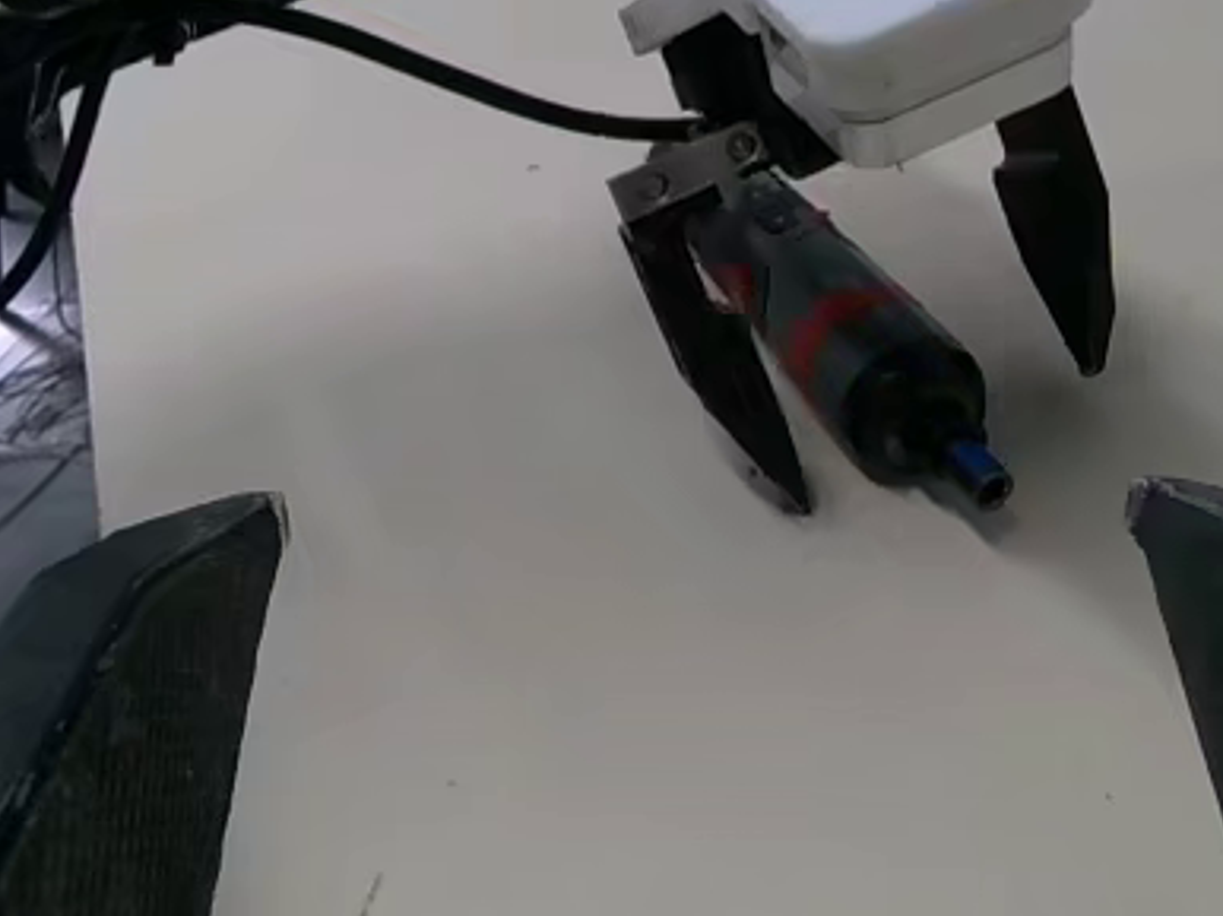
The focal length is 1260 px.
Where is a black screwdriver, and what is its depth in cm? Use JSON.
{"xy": [885, 375], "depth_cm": 28.3}
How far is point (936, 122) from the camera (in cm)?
20.9
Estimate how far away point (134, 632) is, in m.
0.073
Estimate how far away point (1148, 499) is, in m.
0.102
